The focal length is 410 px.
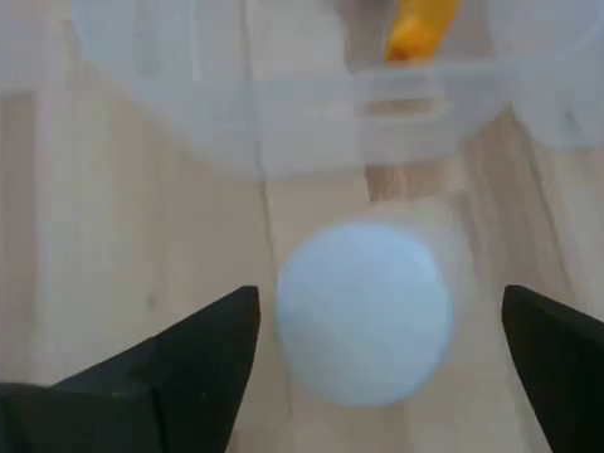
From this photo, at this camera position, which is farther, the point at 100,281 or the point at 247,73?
the point at 247,73

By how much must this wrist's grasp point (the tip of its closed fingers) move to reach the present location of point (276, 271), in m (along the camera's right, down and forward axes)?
(-0.030, -0.001, 0.059)

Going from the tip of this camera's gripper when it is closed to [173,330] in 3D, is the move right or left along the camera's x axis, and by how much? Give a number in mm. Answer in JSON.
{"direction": "left", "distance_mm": 45}

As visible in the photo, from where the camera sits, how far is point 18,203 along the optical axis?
17.7 centimetres

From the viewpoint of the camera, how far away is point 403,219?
0.17 m

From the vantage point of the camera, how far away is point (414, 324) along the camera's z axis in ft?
0.32

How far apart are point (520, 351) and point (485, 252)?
0.08 m

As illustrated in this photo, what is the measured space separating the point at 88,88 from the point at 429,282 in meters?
0.17

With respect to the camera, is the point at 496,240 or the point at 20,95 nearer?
the point at 496,240

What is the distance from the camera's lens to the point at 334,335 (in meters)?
0.10

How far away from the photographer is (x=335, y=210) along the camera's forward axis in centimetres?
17.3

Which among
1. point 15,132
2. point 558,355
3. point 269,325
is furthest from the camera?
point 15,132

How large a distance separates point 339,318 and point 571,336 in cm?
4.9

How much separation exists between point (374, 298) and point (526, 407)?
10.2cm

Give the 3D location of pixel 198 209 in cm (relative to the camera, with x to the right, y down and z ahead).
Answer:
(-4.3, -0.7, 17.4)

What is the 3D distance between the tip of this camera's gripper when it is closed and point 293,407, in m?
0.07

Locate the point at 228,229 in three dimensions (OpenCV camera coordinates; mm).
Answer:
(-30, 1, 172)

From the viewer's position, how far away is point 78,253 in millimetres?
171

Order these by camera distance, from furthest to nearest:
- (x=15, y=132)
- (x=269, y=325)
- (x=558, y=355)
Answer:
(x=15, y=132), (x=269, y=325), (x=558, y=355)

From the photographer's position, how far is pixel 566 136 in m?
0.18

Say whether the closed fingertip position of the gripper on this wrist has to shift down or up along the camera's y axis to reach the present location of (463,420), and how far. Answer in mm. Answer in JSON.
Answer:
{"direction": "down", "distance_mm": 56}

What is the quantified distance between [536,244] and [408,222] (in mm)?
57

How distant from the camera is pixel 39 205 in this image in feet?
0.58

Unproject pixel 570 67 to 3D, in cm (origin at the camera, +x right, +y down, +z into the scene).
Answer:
(13.1, -7.8, 18.8)

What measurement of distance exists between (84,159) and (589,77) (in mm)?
237

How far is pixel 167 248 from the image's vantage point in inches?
6.70

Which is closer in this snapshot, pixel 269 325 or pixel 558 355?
pixel 558 355
